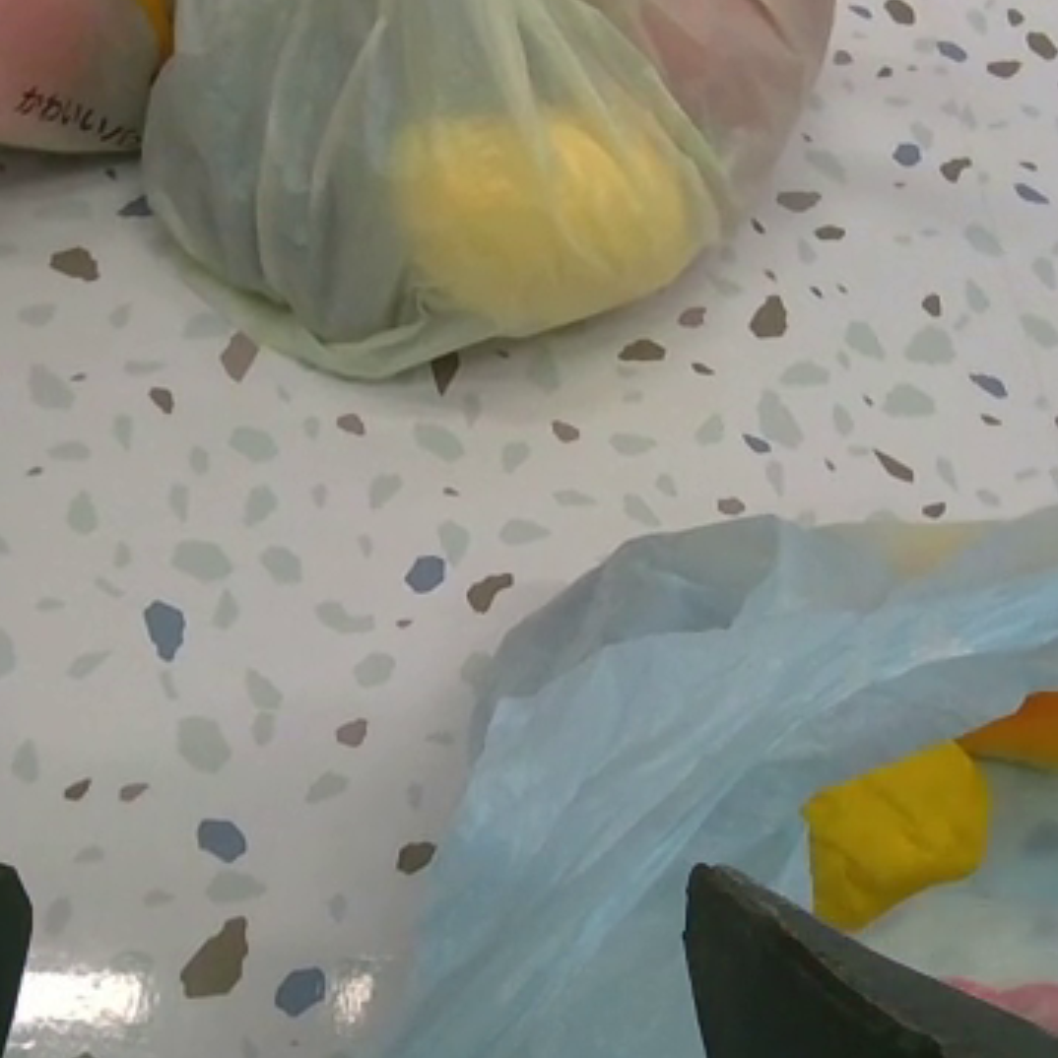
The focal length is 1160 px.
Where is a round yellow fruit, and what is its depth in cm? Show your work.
Location: (557, 220)
Opposite edges: (551, 116), (557, 323)
Size in the image = sqrt((557 - 551)^2 + (323 - 116)^2) = 207 px
True size: about 6.4 cm
Distance = focal length * true size / size in the image = 1160 * 6.4 / 207 = 35.9 cm
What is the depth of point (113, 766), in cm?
35.2
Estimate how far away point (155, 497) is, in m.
0.392
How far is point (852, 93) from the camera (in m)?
0.519
